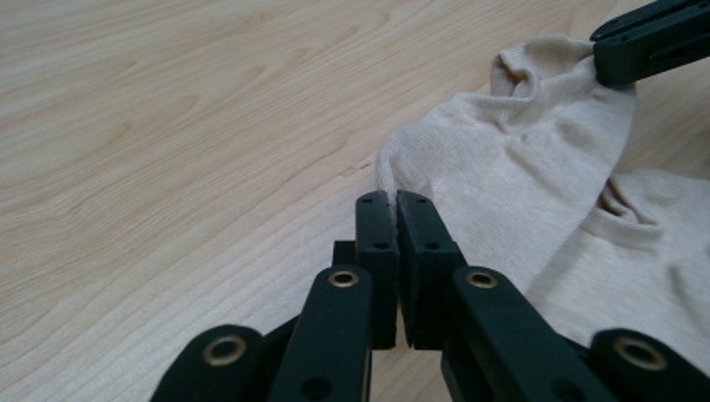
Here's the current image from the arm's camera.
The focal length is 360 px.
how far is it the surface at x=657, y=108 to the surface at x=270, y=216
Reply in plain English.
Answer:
They're about 250 millimetres apart.
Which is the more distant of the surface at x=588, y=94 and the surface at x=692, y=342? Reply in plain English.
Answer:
The surface at x=588, y=94, it's more distant.
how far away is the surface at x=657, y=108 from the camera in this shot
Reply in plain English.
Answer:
About 230 millimetres.
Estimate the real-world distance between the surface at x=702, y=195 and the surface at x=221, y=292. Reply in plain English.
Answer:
Roughly 234 millimetres in a straight line.
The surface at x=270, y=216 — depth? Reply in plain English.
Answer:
It's 181 millimetres away.
